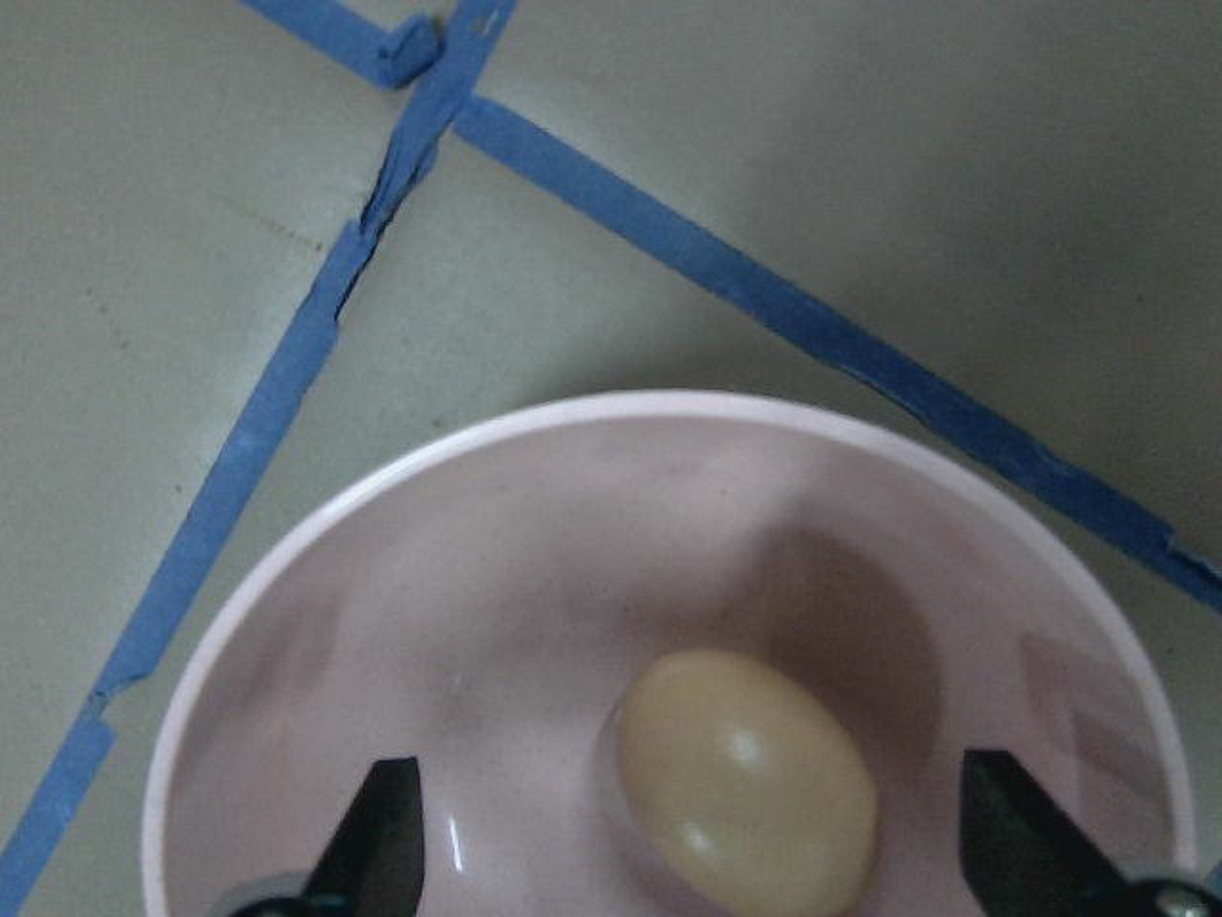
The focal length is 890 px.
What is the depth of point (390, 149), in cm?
17.6
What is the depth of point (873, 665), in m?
0.179
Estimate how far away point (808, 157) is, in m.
0.174
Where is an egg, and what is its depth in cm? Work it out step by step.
Position in the image: (745, 782)
Edge pixels: (669, 866), (827, 708)
Size in the image = √((827 - 669)² + (866 - 708)²) = 223 px
True size ≈ 4.2 cm
Depth = focal length × true size / size in the image = 890 × 4.2 / 223 = 16.8 cm
